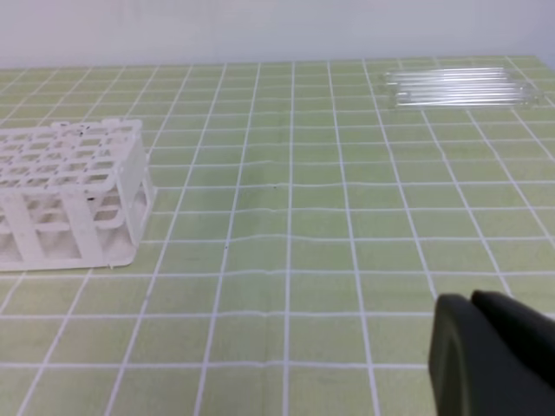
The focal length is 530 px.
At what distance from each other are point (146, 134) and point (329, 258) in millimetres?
277

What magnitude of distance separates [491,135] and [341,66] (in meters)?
0.256

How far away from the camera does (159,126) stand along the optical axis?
0.573 meters

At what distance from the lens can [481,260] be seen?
369 millimetres

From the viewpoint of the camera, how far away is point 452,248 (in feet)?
1.253

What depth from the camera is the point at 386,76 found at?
0.671 metres

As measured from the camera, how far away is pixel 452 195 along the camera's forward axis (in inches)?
17.30

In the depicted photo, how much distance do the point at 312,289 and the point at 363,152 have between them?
0.203 metres

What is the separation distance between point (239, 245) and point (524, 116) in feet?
1.175

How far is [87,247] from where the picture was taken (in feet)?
1.200

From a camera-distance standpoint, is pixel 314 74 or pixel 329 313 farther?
pixel 314 74

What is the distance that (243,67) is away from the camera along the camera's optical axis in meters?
0.724

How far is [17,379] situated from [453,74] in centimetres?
59.2

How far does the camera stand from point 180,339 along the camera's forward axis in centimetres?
31.9

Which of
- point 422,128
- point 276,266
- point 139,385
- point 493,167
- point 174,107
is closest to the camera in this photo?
point 139,385

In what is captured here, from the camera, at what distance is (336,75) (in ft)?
2.234

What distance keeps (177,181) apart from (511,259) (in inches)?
10.97

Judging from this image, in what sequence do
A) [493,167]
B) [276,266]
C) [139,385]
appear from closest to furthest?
[139,385] < [276,266] < [493,167]

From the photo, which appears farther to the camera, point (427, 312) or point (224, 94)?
point (224, 94)

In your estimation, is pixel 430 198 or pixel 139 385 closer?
pixel 139 385

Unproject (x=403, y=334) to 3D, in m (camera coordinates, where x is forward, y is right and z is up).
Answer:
(0.315, 0.080, -0.067)

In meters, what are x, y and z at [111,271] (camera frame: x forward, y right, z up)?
(0.374, -0.111, -0.034)

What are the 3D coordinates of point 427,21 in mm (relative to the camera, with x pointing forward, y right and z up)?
(708, 211, 269)
